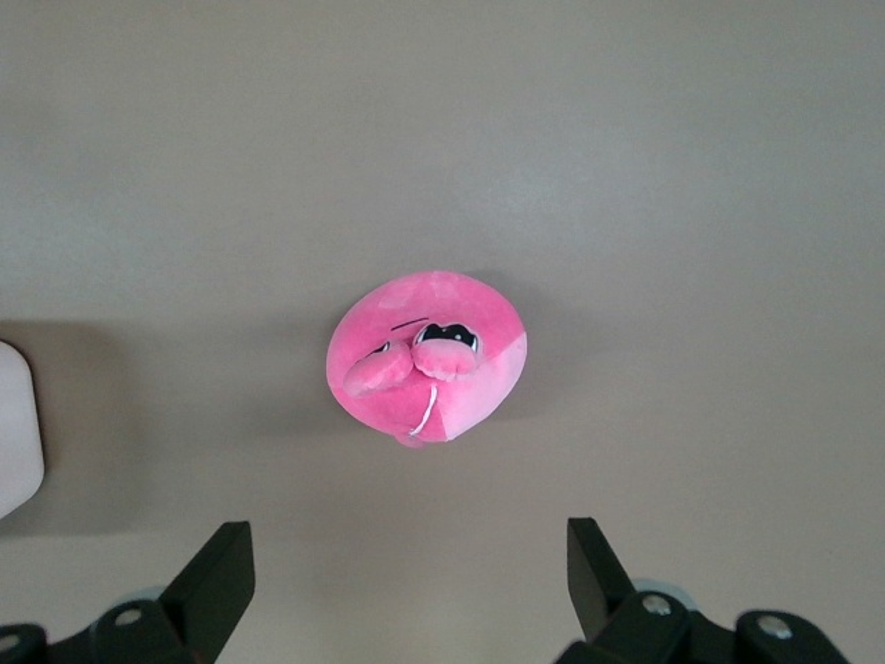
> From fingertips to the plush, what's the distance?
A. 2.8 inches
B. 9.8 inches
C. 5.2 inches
B.
